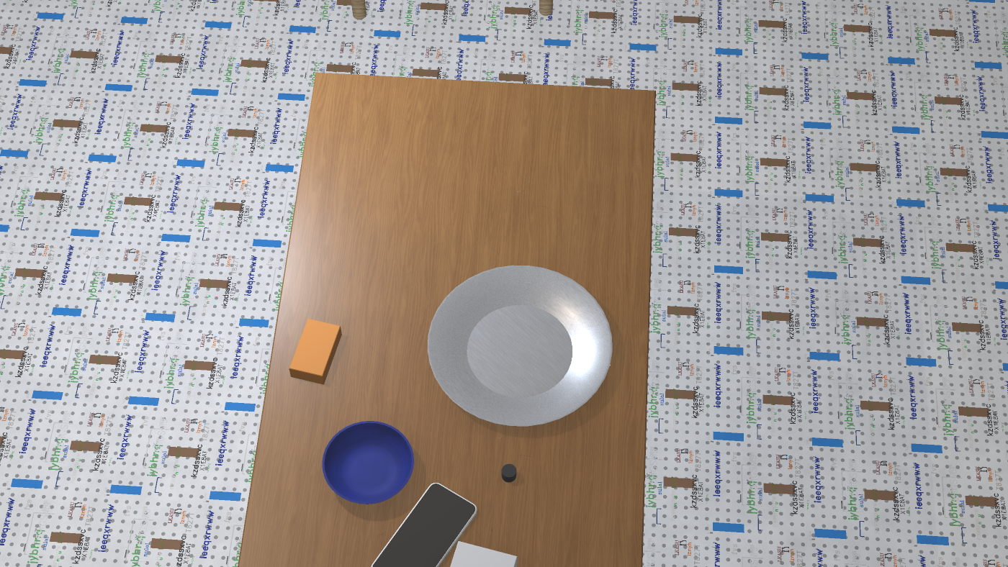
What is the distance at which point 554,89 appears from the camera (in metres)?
2.613

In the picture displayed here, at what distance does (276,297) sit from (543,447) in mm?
1017

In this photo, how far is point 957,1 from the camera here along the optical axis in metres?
3.550

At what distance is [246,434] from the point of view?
303.8 centimetres

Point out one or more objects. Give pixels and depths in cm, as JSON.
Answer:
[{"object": "block", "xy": [315, 351], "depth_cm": 234.9}, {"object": "cap", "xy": [508, 473], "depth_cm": 226.5}]

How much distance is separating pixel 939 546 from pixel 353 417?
1.145 metres

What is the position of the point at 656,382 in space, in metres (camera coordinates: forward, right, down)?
(3.091, 0.271, 0.176)

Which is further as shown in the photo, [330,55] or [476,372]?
[330,55]

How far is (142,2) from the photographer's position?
355.1cm

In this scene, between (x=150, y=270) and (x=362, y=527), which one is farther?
(x=150, y=270)

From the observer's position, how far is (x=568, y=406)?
7.580 ft

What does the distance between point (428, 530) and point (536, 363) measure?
0.285 metres

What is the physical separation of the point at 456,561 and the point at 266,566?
25.0 cm

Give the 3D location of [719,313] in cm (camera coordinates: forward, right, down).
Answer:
(316.5, 39.4, 5.5)

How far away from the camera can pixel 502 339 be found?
7.818 feet

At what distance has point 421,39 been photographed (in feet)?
11.483

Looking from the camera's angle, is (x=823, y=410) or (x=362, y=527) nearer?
(x=362, y=527)

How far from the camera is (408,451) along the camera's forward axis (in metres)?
2.271
